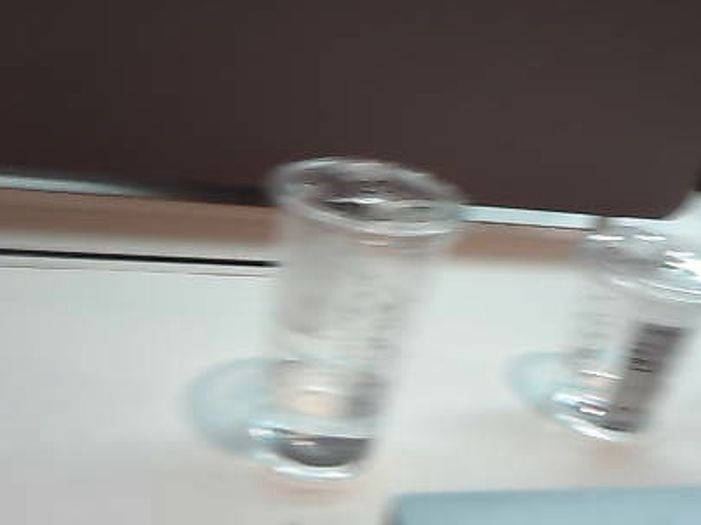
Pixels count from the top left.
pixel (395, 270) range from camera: 36 cm
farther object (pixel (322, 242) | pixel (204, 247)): Pixel (204, 247)
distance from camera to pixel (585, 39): 74 cm
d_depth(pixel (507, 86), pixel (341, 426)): 34 cm
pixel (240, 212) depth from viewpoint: 75 cm
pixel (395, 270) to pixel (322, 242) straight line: 4 cm
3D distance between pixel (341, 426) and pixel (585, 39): 50 cm
